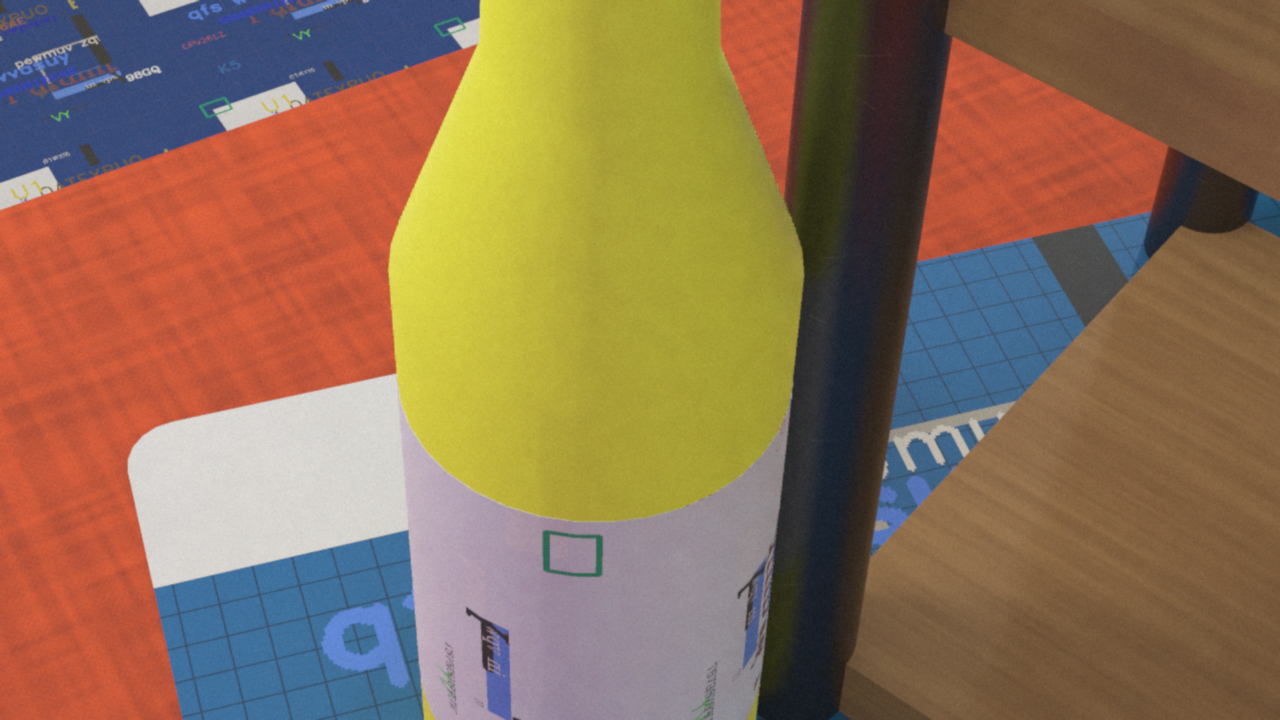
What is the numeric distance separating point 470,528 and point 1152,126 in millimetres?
114

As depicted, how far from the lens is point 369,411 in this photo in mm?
500

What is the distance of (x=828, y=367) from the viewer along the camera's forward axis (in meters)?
0.373

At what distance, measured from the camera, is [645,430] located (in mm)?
322

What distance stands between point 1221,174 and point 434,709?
0.218 metres

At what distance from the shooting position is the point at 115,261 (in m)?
0.529

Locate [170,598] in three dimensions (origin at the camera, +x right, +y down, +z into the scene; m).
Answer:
(-0.093, 0.047, 0.466)

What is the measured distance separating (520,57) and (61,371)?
0.242 m

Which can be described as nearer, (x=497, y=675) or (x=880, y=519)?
(x=497, y=675)

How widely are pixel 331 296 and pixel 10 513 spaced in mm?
87

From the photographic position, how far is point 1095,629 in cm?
44.7

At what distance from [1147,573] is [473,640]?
15.3 cm

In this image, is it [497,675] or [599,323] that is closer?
[599,323]

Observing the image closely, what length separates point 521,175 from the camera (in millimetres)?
305

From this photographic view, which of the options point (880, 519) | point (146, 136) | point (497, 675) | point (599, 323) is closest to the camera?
point (599, 323)

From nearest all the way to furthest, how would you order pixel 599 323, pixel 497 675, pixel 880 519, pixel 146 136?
pixel 599 323, pixel 497 675, pixel 880 519, pixel 146 136

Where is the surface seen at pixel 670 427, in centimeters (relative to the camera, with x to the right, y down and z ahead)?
(0.4, 0.9, 32.3)

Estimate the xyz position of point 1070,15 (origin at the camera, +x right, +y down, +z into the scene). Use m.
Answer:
(0.057, -0.046, 0.310)

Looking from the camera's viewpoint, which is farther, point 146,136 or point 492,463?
point 146,136

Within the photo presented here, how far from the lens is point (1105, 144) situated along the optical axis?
1.847 ft

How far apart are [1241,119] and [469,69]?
0.332ft

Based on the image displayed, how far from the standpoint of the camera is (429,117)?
22.19 inches

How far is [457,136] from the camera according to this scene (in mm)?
313
